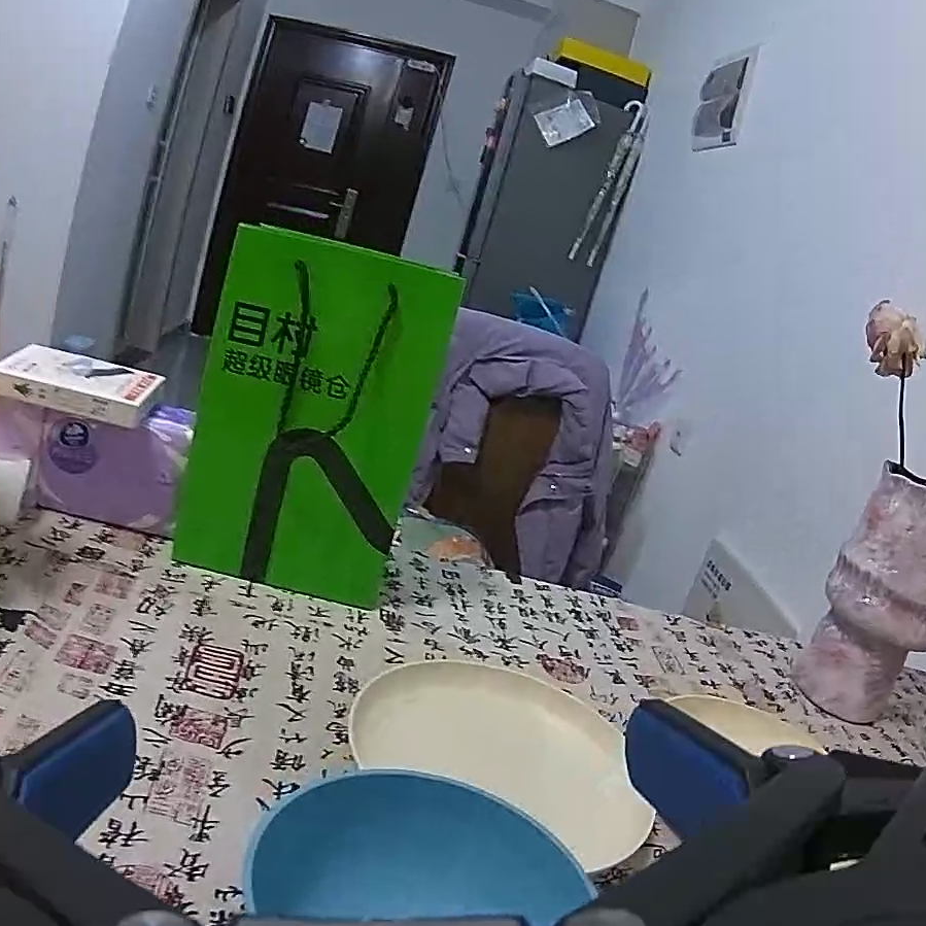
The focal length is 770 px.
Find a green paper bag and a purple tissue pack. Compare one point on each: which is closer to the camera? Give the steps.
Green paper bag: pixel (332, 341), depth ~ 56.1 cm
Purple tissue pack: pixel (97, 471), depth ~ 62.0 cm
Compare the depths: 56.1 < 62.0
Answer: green paper bag
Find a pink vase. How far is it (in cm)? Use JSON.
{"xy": [892, 587], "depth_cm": 60.6}
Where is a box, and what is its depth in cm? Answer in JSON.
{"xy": [86, 387], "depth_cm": 58.8}
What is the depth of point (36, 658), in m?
0.453
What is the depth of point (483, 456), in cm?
130.4
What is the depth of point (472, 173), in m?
4.561
